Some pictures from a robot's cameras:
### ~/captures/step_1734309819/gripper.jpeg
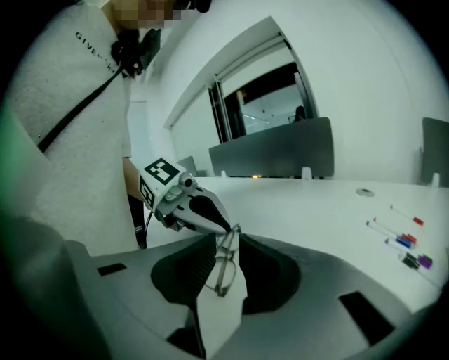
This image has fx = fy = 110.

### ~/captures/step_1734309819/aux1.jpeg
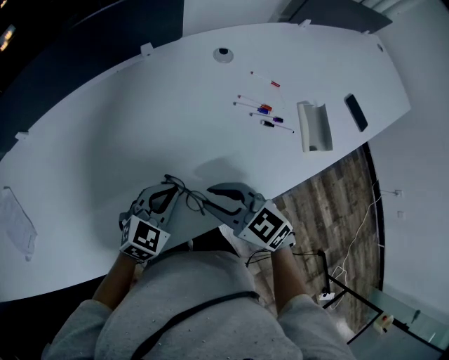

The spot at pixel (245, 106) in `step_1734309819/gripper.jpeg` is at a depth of 1108 millimeters.
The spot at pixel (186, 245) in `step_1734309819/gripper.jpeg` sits 76 millimeters from the camera.
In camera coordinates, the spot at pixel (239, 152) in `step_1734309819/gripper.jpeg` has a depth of 652 millimeters.
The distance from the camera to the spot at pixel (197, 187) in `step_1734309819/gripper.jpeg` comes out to 233 millimeters.
